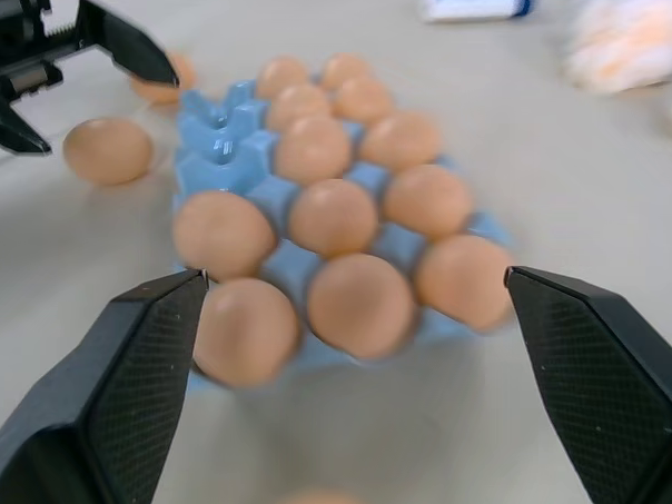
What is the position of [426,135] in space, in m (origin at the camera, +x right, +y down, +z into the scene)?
(0.050, -0.065, 0.244)

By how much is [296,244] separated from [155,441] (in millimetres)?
137

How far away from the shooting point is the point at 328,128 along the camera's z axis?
236 millimetres

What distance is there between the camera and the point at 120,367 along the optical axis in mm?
62

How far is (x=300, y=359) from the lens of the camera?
0.161 m

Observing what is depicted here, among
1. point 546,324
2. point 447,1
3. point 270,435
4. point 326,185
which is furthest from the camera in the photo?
point 447,1

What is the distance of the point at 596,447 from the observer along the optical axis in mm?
70

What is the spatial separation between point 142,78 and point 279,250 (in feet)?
0.572

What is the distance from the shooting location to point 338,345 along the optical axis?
6.65 inches

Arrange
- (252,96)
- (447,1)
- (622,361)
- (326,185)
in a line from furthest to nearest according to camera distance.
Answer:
1. (447,1)
2. (252,96)
3. (326,185)
4. (622,361)

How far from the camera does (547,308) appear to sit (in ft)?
0.279

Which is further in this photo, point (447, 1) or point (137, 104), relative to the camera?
point (447, 1)

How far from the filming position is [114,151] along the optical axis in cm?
26.4

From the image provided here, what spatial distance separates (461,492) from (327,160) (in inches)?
6.34

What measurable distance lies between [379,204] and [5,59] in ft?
0.710

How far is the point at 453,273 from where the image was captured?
0.590 feet

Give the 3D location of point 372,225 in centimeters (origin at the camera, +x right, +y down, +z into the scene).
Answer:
(1.6, -1.2, 19.9)

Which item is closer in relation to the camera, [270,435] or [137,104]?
[270,435]

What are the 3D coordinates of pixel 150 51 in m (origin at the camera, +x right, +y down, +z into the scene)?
(-0.115, -0.125, 0.271)

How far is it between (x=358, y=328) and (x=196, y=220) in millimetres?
86

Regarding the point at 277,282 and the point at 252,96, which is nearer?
the point at 277,282

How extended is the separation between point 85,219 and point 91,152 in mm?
40

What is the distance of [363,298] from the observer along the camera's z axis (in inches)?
6.72
